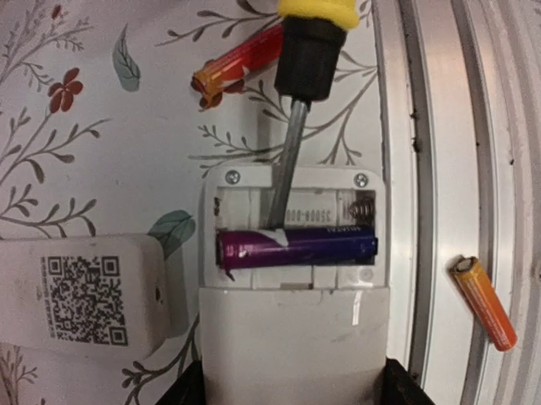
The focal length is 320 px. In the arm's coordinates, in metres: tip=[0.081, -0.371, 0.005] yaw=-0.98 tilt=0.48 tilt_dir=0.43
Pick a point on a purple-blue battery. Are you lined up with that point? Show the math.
Purple-blue battery: pixel (243, 249)
Where the gripper would land: (294, 376)
Gap right in the picture ≈ -0.015 m
Gap up in the picture ≈ 0.042 m
Picture right, in the arm's axes = (cos(yaw), sin(yaw)) = (cos(-0.98), sin(-0.98)) = (0.557, -0.830)
Picture up, in the arm's axes = (-sin(yaw), cos(yaw)) = (0.830, 0.557)
Move = gap right × picture right + gap up × picture up = -0.015 × (0.557, -0.830) + 0.042 × (0.830, 0.557) = (0.027, 0.036) m
Goal = tip + move = (0.081, -0.371) + (0.027, 0.036) = (0.108, -0.335) m
Length of the move = √(0.027² + 0.036²) = 0.045 m
Lined up (within 0.02 m)? 0.045 ≥ 0.02, so no
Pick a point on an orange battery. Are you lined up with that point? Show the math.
Orange battery: pixel (468, 272)
Where the gripper would land: (294, 376)
Gap right in the picture ≈ 0.059 m
Gap up in the picture ≈ 0.033 m
Picture right, in the arm's axes = (cos(yaw), sin(yaw)) = (cos(-0.98), sin(-0.98)) = (0.557, -0.830)
Picture up, in the arm's axes = (-sin(yaw), cos(yaw)) = (0.830, 0.557)
Move = gap right × picture right + gap up × picture up = 0.059 × (0.557, -0.830) + 0.033 × (0.830, 0.557) = (0.060, -0.031) m
Goal = tip + move = (0.081, -0.371) + (0.060, -0.031) = (0.141, -0.402) m
Length of the move = √(0.060² + (-0.031)²) = 0.068 m
Lined up (within 0.02 m)? 0.068 ≥ 0.02, so no
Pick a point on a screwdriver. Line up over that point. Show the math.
Screwdriver: pixel (317, 25)
Where the gripper would land: (294, 376)
Gap right in the picture ≈ 0.002 m
Gap up in the picture ≈ 0.090 m
Picture right, in the arm's axes = (cos(yaw), sin(yaw)) = (cos(-0.98), sin(-0.98)) = (0.557, -0.830)
Picture up, in the arm's axes = (-sin(yaw), cos(yaw)) = (0.830, 0.557)
Move = gap right × picture right + gap up × picture up = 0.002 × (0.557, -0.830) + 0.090 × (0.830, 0.557) = (0.076, 0.048) m
Goal = tip + move = (0.081, -0.371) + (0.076, 0.048) = (0.157, -0.323) m
Length of the move = √(0.076² + 0.048²) = 0.090 m
Lined up to begin with (within 0.02 m)? 0.090 ≥ 0.02, so no
